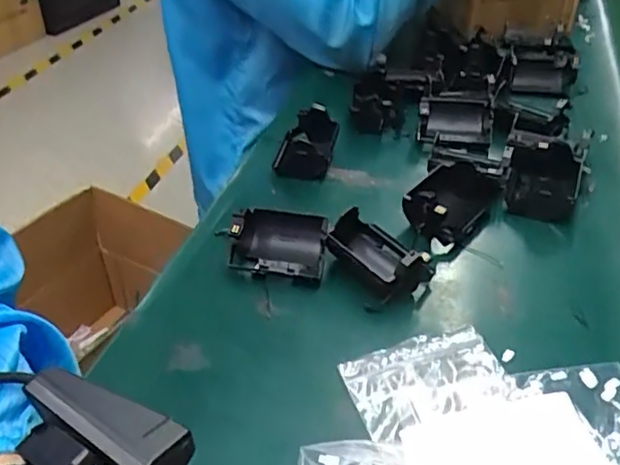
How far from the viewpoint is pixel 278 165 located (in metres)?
0.577

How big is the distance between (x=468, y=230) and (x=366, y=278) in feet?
0.371

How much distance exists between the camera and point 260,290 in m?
0.447

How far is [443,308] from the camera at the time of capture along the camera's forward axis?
0.436m

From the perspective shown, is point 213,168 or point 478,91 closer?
point 478,91

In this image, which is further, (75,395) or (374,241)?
(374,241)

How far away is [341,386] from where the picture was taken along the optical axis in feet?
1.251

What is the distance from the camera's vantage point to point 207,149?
94.6 centimetres

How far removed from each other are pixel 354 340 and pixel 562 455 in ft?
0.463

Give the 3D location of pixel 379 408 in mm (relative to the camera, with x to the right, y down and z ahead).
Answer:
(42, 107, 370)

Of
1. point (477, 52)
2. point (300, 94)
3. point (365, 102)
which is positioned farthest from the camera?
point (300, 94)

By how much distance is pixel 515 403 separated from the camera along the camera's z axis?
36.8cm

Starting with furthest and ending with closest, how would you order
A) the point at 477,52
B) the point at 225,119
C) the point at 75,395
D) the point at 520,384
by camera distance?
the point at 225,119, the point at 477,52, the point at 520,384, the point at 75,395

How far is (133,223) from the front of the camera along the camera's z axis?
1.259m

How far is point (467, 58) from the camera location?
0.722m

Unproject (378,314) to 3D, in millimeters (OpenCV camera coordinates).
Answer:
(48, 57, 425)

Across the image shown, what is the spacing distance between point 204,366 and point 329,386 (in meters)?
0.082

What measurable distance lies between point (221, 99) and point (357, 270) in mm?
542

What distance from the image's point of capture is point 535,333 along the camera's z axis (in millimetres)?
408

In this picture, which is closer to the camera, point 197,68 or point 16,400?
point 16,400

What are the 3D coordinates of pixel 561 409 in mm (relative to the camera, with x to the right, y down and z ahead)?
(150, 105, 361)

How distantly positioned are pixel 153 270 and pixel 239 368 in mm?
948

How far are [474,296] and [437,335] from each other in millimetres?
52
